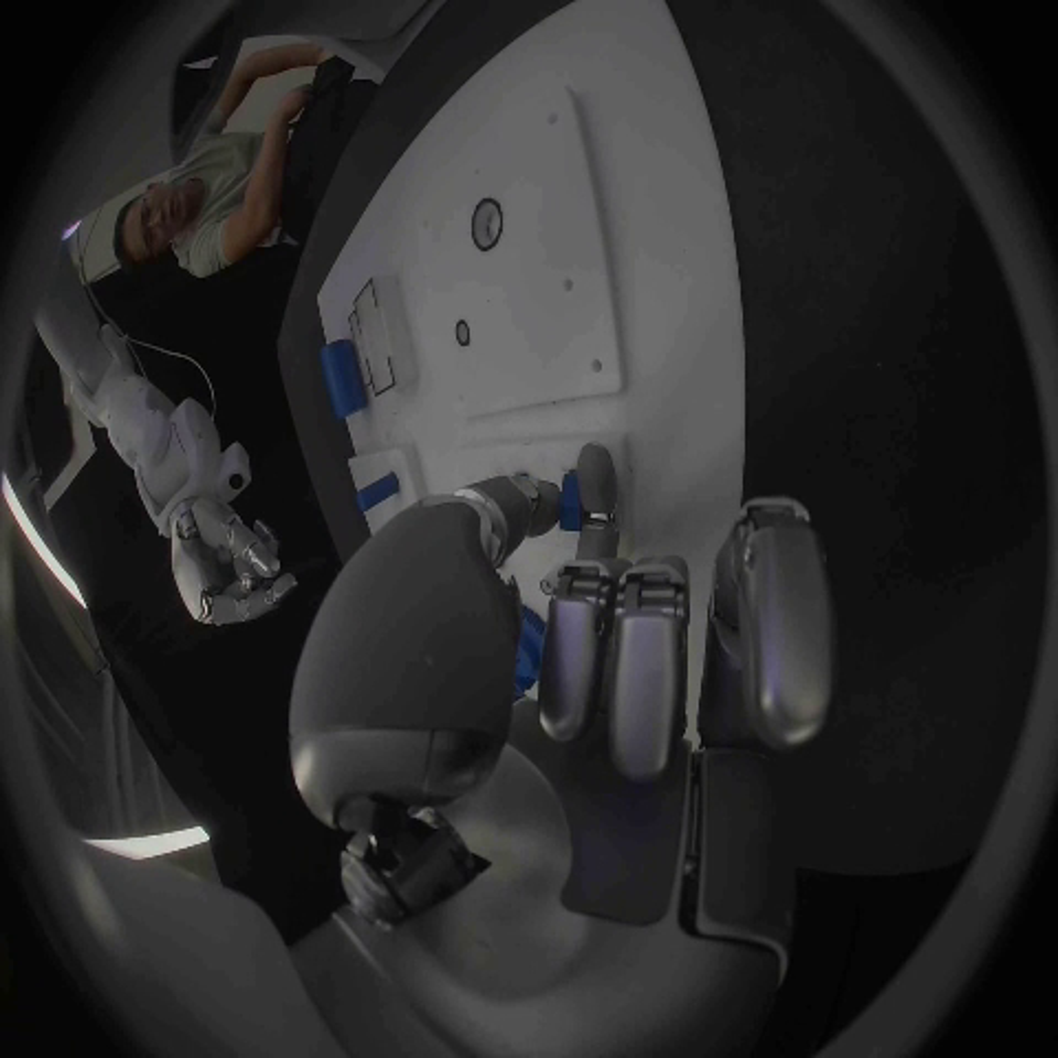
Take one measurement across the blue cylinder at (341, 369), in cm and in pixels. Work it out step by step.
Actual size ≈ 5.8 cm
Edges: (335, 343), (352, 414)
Apparent size = sqrt((352 - 335)^2 + (414 - 343)^2) = 73 px
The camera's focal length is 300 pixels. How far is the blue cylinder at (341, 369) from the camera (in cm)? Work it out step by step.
Distance = focal length * actual size / apparent size = 300 * 5.8 / 73 = 23.8 cm
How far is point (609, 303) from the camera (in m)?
0.104
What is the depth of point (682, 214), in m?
0.080
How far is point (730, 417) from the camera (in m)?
0.100
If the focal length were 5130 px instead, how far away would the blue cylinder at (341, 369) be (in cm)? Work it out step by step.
Distance = focal length * actual size / apparent size = 5130 * 5.8 / 73 = 407.6 cm
